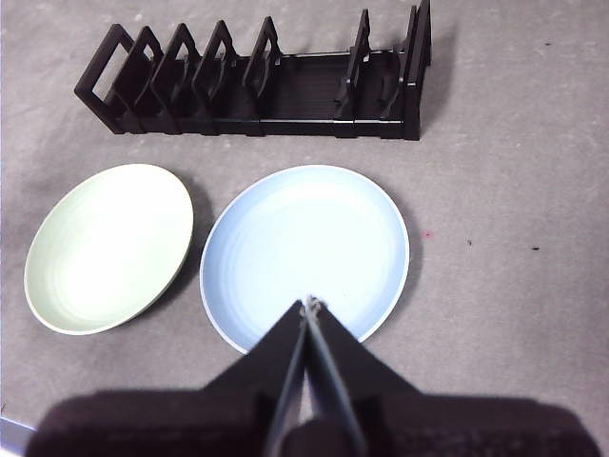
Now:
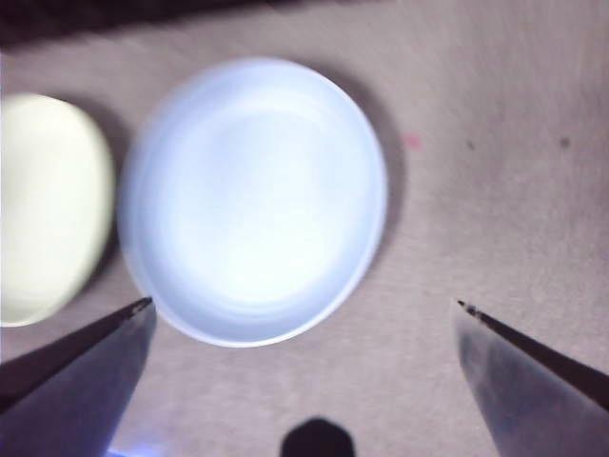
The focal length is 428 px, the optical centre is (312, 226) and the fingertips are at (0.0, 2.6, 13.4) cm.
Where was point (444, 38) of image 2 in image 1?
[455, 173]
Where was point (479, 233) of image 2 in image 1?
[472, 304]
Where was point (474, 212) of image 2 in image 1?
[471, 288]
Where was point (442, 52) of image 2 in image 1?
[453, 182]
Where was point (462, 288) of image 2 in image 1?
[461, 343]
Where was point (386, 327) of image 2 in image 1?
[399, 369]
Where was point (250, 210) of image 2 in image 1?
[301, 265]
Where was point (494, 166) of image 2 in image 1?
[487, 258]
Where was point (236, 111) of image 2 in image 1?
[300, 197]
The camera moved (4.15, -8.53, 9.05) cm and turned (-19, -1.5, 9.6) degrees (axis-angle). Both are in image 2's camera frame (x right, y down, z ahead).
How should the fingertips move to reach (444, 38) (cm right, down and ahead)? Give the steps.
Match in image 1: (455, 173)
Lens distortion: small
Without the rotation = (455, 173) rotated by (19, 1.5, -9.6) degrees = (460, -13)
Parallax in y = -13 - 38 = -51 px
Pixels from centre = -13 - 226 = -239 px
Depth = (focal length * move down - pixels from centre * move ahead) / parallax = (428 * (-8.53) - (-239) * 9.05) / (-51) = (-3650.84 - (-2162.95)) / (-51) = -1487.89 / (-51) = 29.2 cm
Right of the camera = (x - centre x) * depth / focal length = (444 - 312) * 29.2 / 428 = 9.0 cm
Down from the camera = (y - centre y) * depth / focal length = (38 - 226) * 29.2 / 428 = -12.8 cm
From the fingertips = (right, down, depth) - fingertips = (9.0, -12.8, 29.2) - (0.0, 2.6, 13.4) = (9.0, -15.4, 15.8) cm
Would closing now pinch that exact spot? no
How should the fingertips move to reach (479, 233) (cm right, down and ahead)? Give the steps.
Match in image 1: (472, 304)
Lens distortion: small
Without the rotation = (472, 304) rotated by (19, 1.5, -9.6) degrees = (485, 132)
Parallax in y = 132 - 233 = -101 px
Pixels from centre = 132 - 226 = -94 px
Depth = (focal length * move down - pixels from centre * move ahead) / parallax = (428 * (-8.53) - (-94) * 9.05) / (-101) = (-3650.84 - (-850.7)) / (-101) = -2800.14 / (-101) = 27.7 cm
Right of the camera = (x - centre x) * depth / focal length = (479 - 312) * 27.7 / 428 = 10.8 cm
Down from the camera = (y - centre y) * depth / focal length = (233 - 226) * 27.7 / 428 = 0.5 cm
From the fingertips = (right, down, depth) - fingertips = (10.8, 0.5, 27.7) - (0.0, 2.6, 13.4) = (10.8, -2.1, 14.3) cm
Would closing now pinch that exact spot? no
